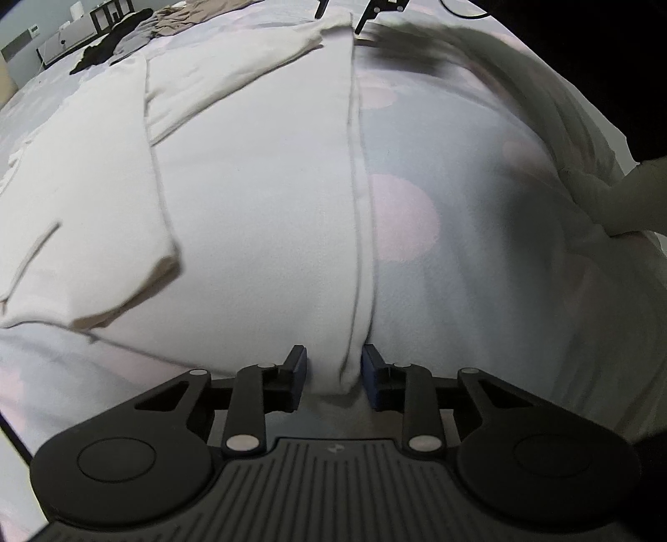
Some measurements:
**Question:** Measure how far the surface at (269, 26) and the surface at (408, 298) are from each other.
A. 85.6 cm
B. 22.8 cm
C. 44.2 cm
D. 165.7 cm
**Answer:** C.

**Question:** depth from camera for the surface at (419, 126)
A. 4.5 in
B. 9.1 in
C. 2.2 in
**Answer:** B.

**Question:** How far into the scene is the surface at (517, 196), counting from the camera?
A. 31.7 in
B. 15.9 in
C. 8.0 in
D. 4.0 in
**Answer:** C.

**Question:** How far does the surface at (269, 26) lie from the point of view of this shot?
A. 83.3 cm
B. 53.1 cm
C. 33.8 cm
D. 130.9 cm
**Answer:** C.

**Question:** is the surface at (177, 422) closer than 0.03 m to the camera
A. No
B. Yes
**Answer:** A.

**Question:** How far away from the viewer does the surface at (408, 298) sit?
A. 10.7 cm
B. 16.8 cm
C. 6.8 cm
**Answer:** B.

